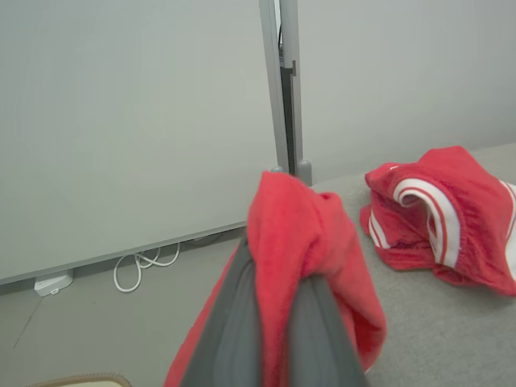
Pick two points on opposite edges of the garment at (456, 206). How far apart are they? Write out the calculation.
Actual size ≈ 12.1 cm
Opposite edges: (439, 278), (470, 155)
Size in the image = √((470 - 439)² + (278 - 155)²) = 127 px
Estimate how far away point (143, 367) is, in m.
0.56
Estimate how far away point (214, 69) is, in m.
0.56
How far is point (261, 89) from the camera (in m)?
0.61
